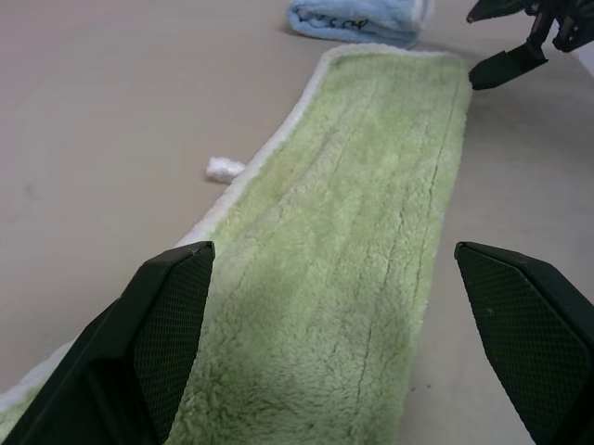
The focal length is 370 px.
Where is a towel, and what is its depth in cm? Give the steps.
Location: (391, 22)
Opposite edges: (290, 24), (424, 24)
Size in the image = 424 - 290 = 134 px
True size ≈ 14.6 cm
Depth = focal length × true size / size in the image = 370 × 14.6 / 134 = 40.3 cm
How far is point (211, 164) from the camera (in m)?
0.225
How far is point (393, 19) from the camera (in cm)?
38.3
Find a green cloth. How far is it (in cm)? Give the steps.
Location: (327, 241)
Opposite edges: (215, 229), (430, 276)
Size in the image = √((430 - 215)² + (276 - 229)²) = 220 px
True size ≈ 10.5 cm
Depth = focal length × true size / size in the image = 370 × 10.5 / 220 = 17.7 cm
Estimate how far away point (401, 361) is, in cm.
13.8
